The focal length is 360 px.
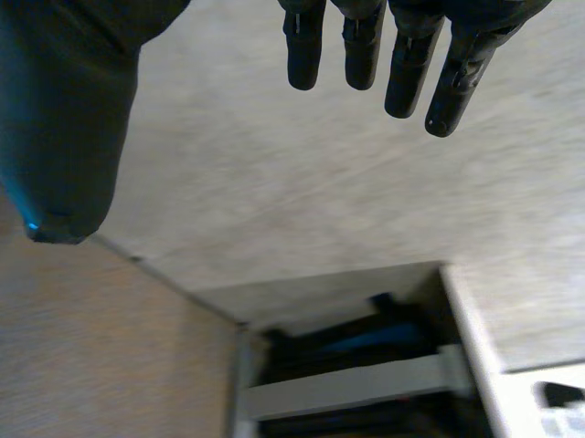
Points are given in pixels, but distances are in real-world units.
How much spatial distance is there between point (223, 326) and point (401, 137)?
2.975 feet

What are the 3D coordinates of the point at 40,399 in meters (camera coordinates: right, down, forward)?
(-0.505, 0.373, 0.724)

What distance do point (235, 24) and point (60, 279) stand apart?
68.7cm

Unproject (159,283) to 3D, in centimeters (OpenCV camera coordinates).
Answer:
(-39.3, 20.4, 108.9)

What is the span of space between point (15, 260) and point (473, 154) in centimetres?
98.7

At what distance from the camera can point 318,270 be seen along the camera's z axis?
1088 mm

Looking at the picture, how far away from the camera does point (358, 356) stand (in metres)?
1.154

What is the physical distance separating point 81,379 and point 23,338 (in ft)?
0.523

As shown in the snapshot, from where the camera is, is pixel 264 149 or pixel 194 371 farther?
pixel 194 371

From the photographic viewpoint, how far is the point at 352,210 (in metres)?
0.879

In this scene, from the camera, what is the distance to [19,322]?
0.732 metres

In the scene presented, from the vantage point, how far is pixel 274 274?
1104 mm

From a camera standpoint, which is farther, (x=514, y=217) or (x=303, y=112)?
(x=514, y=217)

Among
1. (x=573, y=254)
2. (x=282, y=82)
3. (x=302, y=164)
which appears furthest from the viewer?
(x=573, y=254)

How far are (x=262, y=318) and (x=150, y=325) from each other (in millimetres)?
447

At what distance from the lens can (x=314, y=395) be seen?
3.395ft

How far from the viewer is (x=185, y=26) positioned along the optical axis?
55.8 cm

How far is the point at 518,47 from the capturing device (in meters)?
0.579

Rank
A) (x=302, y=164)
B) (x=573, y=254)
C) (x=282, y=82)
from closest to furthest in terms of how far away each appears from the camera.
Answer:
(x=282, y=82)
(x=302, y=164)
(x=573, y=254)

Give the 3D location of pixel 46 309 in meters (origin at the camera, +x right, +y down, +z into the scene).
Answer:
(-0.533, 0.206, 0.782)

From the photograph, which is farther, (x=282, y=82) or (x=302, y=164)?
(x=302, y=164)

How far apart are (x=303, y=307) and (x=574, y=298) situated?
0.909 m

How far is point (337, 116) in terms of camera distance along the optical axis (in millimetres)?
681
